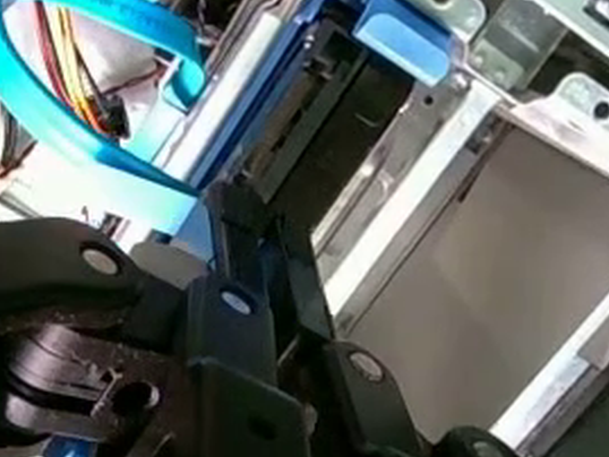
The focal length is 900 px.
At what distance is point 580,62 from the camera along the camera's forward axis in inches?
6.63

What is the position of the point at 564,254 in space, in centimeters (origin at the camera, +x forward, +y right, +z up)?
(21.3, 5.8, -0.6)

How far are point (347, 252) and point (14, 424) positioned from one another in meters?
0.087

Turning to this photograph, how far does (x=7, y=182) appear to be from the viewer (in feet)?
0.998

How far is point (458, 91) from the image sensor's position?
0.174 metres

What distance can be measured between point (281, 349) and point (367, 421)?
0.023 m

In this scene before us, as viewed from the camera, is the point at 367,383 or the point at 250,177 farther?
the point at 250,177

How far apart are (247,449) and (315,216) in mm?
91

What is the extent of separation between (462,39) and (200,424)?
9.9 centimetres

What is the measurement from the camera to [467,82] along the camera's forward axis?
172mm

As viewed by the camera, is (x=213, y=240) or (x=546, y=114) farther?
(x=546, y=114)

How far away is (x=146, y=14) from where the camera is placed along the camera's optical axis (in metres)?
0.202

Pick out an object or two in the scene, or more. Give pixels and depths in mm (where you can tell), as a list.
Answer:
- blue flat cable (64, 111)
- disk (322, 111): 169 mm

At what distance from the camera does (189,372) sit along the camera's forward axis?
0.099 m

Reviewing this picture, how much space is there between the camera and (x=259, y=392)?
0.098 meters

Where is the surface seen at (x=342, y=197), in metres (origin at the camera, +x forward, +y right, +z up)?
(0.176, 0.007, 0.006)

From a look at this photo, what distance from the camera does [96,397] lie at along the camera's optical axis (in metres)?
0.108

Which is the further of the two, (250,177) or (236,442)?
(250,177)
